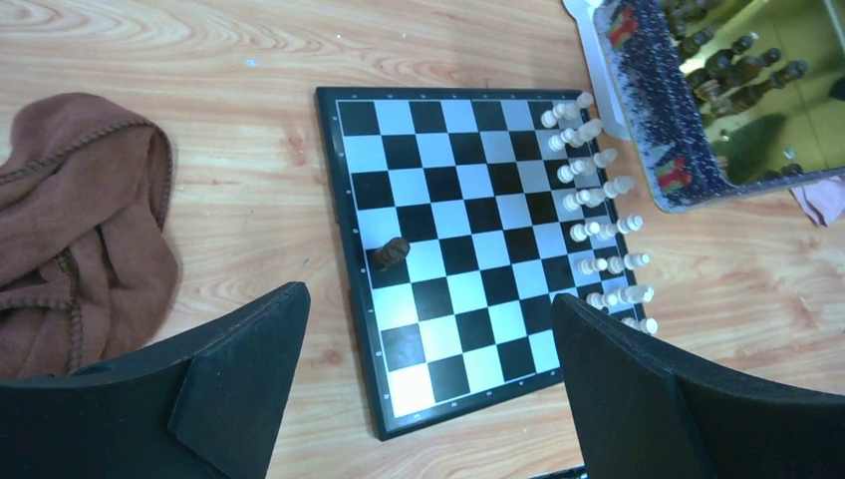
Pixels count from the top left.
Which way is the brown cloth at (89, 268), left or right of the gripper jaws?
I'm going with left.
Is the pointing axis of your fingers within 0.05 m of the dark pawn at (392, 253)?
No
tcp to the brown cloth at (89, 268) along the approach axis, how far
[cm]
6.7 cm in the pointing direction.
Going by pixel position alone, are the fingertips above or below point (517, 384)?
The fingertips appear above point (517, 384) in the image.
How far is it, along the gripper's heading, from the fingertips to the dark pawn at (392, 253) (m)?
Around 0.102 m forward.
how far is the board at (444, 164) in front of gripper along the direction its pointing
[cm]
21.4 cm more.
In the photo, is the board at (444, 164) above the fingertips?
Yes.
